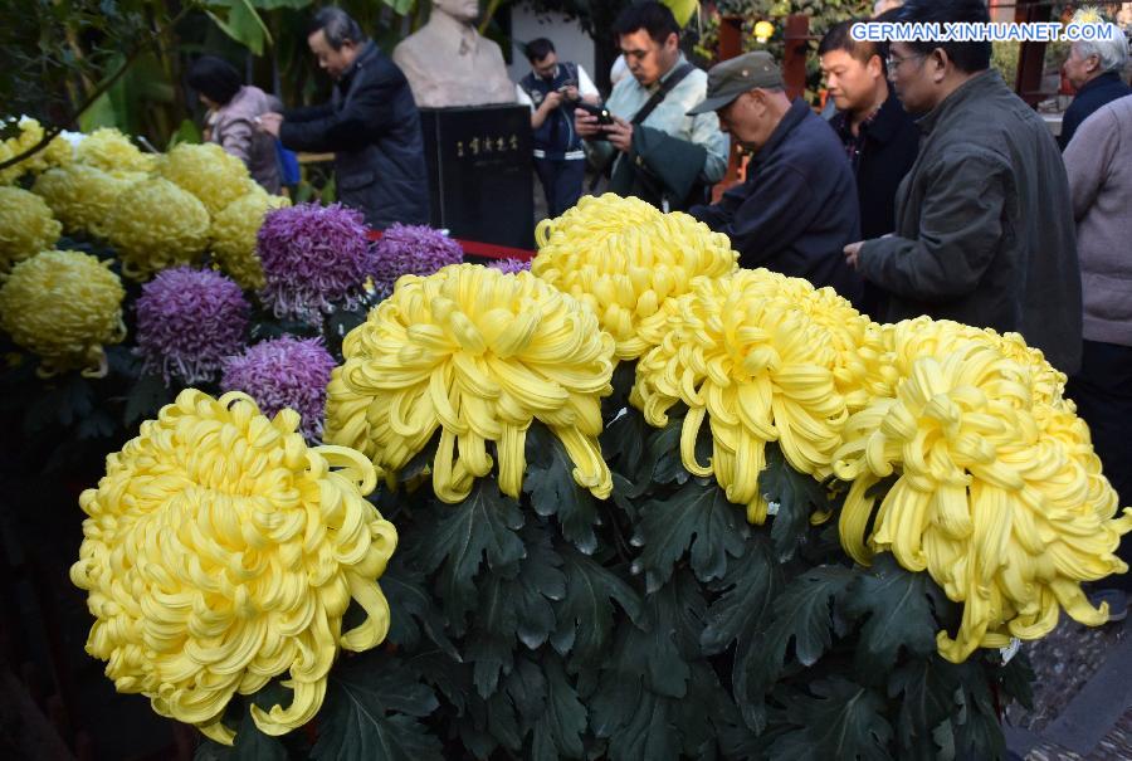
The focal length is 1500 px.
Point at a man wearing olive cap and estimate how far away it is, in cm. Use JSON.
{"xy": [784, 179], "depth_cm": 379.6}
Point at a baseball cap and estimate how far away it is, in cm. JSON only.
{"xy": [738, 79], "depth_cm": 386.0}
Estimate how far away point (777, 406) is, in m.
2.188
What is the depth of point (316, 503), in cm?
206.3
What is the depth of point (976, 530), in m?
2.066
